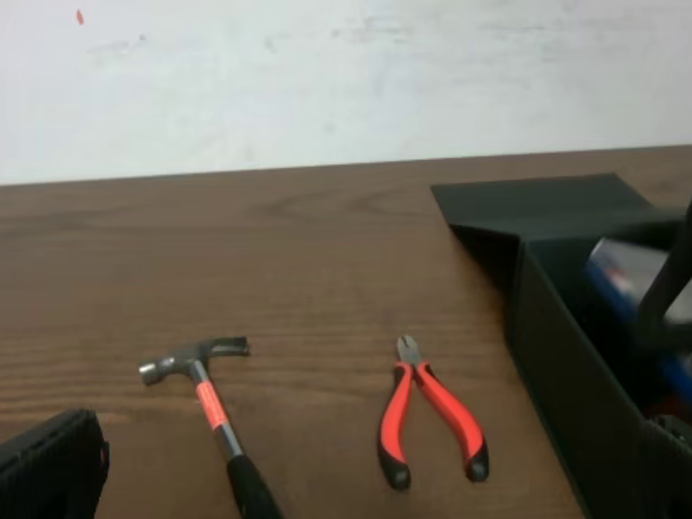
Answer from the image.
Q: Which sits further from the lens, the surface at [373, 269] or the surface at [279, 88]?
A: the surface at [279, 88]
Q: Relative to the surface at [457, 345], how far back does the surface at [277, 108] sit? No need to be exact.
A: 9 inches
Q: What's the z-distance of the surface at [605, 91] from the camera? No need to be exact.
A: 23 inches
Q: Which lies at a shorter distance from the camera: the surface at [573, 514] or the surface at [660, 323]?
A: the surface at [660, 323]
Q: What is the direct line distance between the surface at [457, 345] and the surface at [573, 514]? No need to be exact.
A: 5 inches
